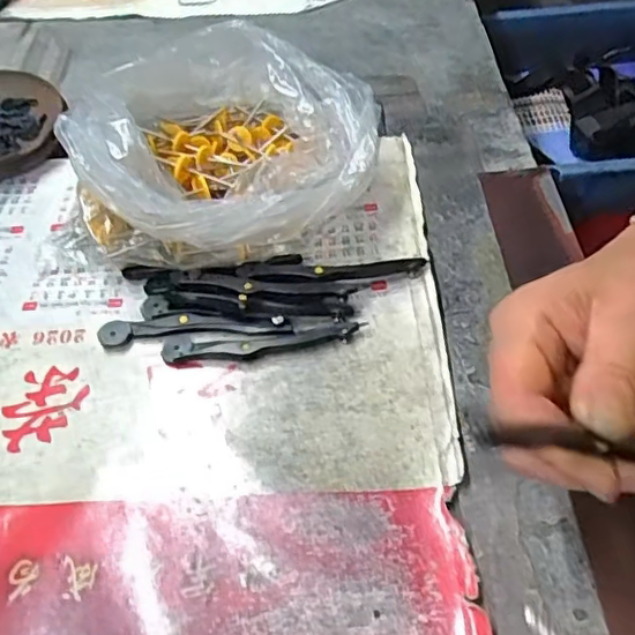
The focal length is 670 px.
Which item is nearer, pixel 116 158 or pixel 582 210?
pixel 116 158

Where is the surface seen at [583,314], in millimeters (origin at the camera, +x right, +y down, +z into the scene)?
(102, -1, 260)

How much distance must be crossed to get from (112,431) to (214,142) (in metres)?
0.214

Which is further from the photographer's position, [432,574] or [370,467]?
[370,467]

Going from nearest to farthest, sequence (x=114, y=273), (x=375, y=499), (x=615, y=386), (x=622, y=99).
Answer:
(x=615, y=386) < (x=375, y=499) < (x=114, y=273) < (x=622, y=99)

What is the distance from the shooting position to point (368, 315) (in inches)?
15.54

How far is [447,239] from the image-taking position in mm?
434

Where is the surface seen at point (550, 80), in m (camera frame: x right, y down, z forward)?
(0.271, -0.277, 0.785)

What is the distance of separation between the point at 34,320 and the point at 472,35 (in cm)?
42.8

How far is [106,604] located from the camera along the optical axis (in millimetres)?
304

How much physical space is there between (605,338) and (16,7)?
2.099 feet

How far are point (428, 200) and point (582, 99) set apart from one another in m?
0.359

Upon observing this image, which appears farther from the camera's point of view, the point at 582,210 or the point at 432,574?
the point at 582,210

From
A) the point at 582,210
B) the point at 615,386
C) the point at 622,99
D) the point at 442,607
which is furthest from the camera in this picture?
the point at 622,99

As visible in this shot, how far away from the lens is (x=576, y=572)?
0.303 meters

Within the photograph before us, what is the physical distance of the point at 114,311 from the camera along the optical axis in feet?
1.355

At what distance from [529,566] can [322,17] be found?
0.499 m

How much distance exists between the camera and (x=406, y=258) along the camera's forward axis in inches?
16.39

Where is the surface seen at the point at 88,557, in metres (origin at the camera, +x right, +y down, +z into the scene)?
(-0.108, 0.113, 0.318)

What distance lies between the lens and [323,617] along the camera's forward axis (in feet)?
0.972

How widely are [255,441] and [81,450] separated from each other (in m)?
0.092

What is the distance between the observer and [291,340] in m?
0.386

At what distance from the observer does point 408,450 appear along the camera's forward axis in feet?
1.120
